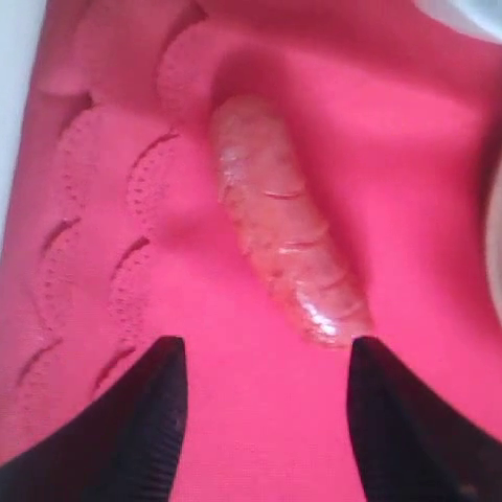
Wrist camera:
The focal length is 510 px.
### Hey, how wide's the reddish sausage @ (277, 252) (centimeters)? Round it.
3

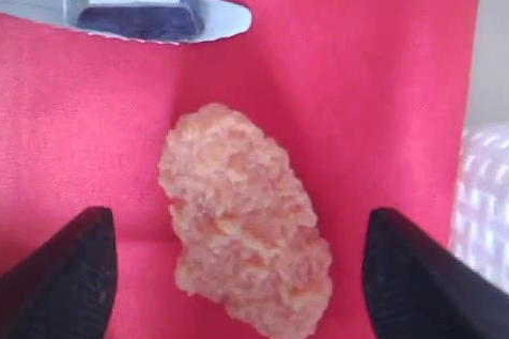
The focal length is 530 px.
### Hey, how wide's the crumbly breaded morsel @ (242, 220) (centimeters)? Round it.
4

